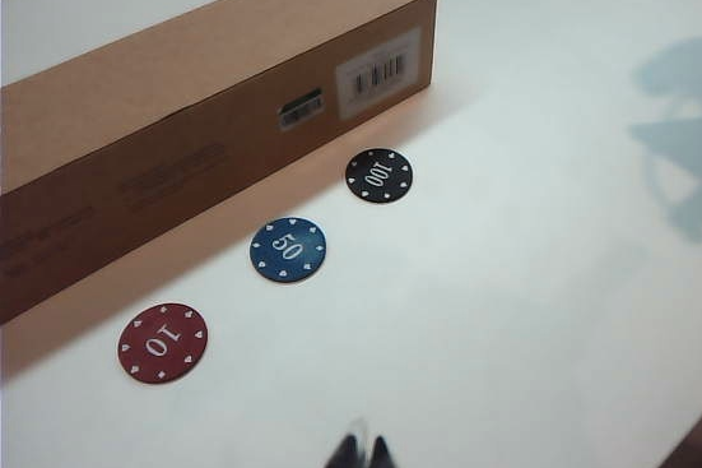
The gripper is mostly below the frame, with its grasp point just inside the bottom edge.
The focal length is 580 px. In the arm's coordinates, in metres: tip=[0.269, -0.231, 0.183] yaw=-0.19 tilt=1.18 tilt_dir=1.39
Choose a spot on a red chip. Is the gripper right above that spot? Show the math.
Red chip: pixel (162, 343)
Going straight down, the gripper lands: below the picture
Offset right in the picture ≈ -0.110 m
Offset up in the picture ≈ 0.093 m
Picture right, in the arm's axes = (cos(yaw), sin(yaw)) = (cos(-0.19), sin(-0.19)) = (0.982, -0.189)
Picture up, in the arm's axes = (-sin(yaw), cos(yaw)) = (0.189, 0.982)
Move = offset right * picture right + offset up * picture up = -0.110 * (0.982, -0.189) + 0.093 * (0.189, 0.982) = (-0.090, 0.112) m
Goal = tip + move = (0.269, -0.231) + (-0.090, 0.112) = (0.179, -0.119) m
Distance to move = sqrt((-0.090)^2 + 0.112^2) = 0.144 m
Lined up (within 0.02 m)? 0.144 >= 0.02, so no
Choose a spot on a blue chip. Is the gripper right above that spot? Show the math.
Blue chip: pixel (289, 248)
Going straight down, the gripper lands: below the picture
Offset right in the picture ≈ -0.060 m
Offset up in the picture ≈ 0.148 m
Picture right, in the arm's axes = (cos(yaw), sin(yaw)) = (cos(-0.19), sin(-0.19)) = (0.982, -0.189)
Picture up, in the arm's axes = (-sin(yaw), cos(yaw)) = (0.189, 0.982)
Move = offset right * picture right + offset up * picture up = -0.060 * (0.982, -0.189) + 0.148 * (0.189, 0.982) = (-0.031, 0.157) m
Goal = tip + move = (0.269, -0.231) + (-0.031, 0.157) = (0.238, -0.074) m
Distance to move = sqrt((-0.031)^2 + 0.157^2) = 0.160 m
Lined up (within 0.02 m)? 0.160 >= 0.02, so no
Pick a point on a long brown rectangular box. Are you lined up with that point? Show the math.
Long brown rectangular box: pixel (193, 100)
Going straight down, the gripper lands: below the picture
Offset right in the picture ≈ -0.098 m
Offset up in the picture ≈ 0.179 m
Picture right, in the arm's axes = (cos(yaw), sin(yaw)) = (cos(-0.19), sin(-0.19)) = (0.982, -0.189)
Picture up, in the arm's axes = (-sin(yaw), cos(yaw)) = (0.189, 0.982)
Move = offset right * picture right + offset up * picture up = -0.098 * (0.982, -0.189) + 0.179 * (0.189, 0.982) = (-0.062, 0.194) m
Goal = tip + move = (0.269, -0.231) + (-0.062, 0.194) = (0.207, -0.037) m
Distance to move = sqrt((-0.062)^2 + 0.194^2) = 0.204 m
Lined up (within 0.02 m)? 0.204 >= 0.02, so no
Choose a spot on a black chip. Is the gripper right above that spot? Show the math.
Black chip: pixel (381, 174)
Going straight down, the gripper lands: below the picture
Offset right in the picture ≈ -0.016 m
Offset up in the picture ≈ 0.202 m
Picture right, in the arm's axes = (cos(yaw), sin(yaw)) = (cos(-0.19), sin(-0.19)) = (0.982, -0.189)
Picture up, in the arm's axes = (-sin(yaw), cos(yaw)) = (0.189, 0.982)
Move = offset right * picture right + offset up * picture up = -0.016 * (0.982, -0.189) + 0.202 * (0.189, 0.982) = (0.022, 0.201) m
Goal = tip + move = (0.269, -0.231) + (0.022, 0.201) = (0.291, -0.030) m
Distance to move = sqrt(0.022^2 + 0.201^2) = 0.202 m
Lined up (within 0.02 m)? 0.202 >= 0.02, so no
